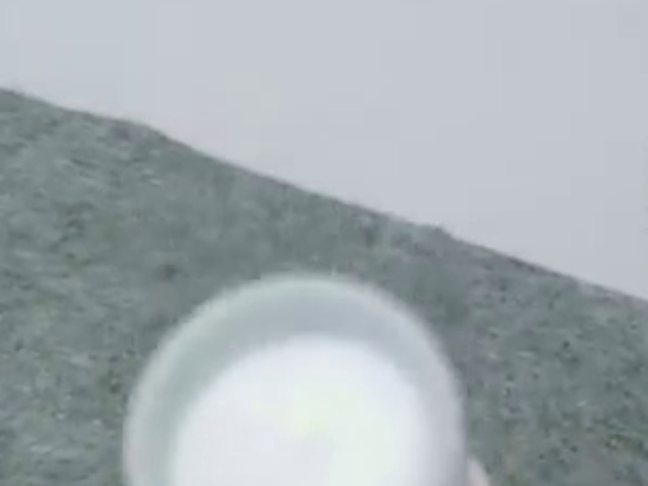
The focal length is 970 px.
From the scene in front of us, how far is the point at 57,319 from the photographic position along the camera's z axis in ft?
0.800

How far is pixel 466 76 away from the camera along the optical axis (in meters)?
0.265

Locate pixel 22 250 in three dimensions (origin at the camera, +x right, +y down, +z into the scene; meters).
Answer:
(-0.079, 0.002, 0.262)

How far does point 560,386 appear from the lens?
22.9cm

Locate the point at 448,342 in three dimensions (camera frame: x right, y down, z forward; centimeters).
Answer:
(3.1, 2.5, 23.9)

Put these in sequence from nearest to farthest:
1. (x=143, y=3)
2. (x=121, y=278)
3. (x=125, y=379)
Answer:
(x=125, y=379)
(x=121, y=278)
(x=143, y=3)

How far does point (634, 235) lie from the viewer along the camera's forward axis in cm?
26.8

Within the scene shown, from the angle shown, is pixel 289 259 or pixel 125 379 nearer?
pixel 125 379

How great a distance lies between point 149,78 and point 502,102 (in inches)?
4.63

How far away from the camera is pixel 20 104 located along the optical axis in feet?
1.015

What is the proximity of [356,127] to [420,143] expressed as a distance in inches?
0.83

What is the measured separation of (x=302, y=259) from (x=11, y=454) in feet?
0.290

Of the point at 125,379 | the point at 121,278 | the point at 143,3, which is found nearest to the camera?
the point at 125,379

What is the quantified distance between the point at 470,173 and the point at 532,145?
23mm

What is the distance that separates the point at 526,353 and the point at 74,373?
109mm

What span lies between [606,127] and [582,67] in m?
0.017

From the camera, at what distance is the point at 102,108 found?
1.011 ft

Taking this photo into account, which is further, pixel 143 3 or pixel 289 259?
pixel 143 3

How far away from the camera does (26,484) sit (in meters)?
0.209

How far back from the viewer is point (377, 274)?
25.6cm

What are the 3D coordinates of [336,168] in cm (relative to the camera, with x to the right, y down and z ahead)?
(0.4, -2.2, 29.2)

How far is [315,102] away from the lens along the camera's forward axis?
11.67 inches
